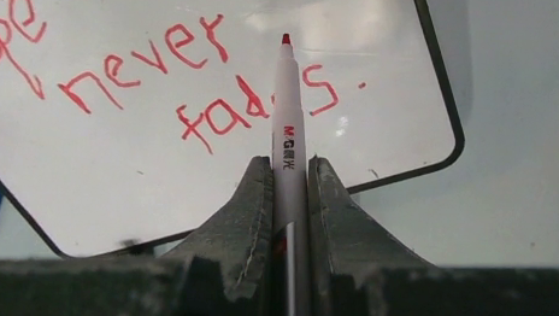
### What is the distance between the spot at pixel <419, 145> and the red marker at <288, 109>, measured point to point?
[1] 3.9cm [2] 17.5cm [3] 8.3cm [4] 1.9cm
2

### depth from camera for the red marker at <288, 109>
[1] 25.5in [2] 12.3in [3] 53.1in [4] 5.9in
4

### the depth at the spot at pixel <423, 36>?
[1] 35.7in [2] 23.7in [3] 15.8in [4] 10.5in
4

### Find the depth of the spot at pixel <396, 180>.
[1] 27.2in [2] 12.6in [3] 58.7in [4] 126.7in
2

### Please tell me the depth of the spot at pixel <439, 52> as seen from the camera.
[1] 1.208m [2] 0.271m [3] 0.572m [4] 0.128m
2

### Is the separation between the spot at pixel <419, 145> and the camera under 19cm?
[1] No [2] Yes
1

